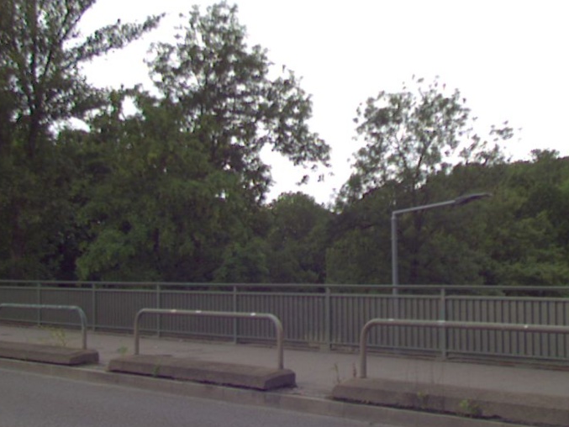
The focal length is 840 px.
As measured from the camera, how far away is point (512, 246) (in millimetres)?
54088

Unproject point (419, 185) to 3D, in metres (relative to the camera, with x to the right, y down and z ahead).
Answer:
(5.57, -1.10, 34.60)

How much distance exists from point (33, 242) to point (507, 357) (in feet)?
83.3

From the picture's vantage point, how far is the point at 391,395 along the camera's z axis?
30.1 ft

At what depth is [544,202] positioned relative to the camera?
6431cm

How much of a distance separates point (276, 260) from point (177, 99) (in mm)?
8797

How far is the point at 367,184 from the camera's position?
3826cm

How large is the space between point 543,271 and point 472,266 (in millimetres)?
16680

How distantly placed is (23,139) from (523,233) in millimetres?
32999

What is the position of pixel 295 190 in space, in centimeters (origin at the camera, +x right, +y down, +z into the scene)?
(48, -97, 3704)

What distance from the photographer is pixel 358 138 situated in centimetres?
4009

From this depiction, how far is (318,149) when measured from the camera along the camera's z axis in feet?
116

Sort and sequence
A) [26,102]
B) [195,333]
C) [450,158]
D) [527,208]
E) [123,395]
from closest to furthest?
[123,395] → [195,333] → [26,102] → [450,158] → [527,208]

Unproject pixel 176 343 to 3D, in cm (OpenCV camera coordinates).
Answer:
(-239, 281, 1853)

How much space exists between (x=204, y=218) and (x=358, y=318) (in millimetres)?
17809

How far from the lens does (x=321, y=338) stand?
15695 mm

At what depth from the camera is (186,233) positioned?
29171 mm

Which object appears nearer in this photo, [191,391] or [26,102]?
[191,391]

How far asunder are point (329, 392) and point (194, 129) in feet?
90.3

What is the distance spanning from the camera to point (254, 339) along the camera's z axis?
16897mm

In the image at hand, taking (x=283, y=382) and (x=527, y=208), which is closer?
(x=283, y=382)

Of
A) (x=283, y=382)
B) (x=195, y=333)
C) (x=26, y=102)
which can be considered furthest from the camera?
(x=26, y=102)

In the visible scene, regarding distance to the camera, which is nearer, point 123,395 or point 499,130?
point 123,395
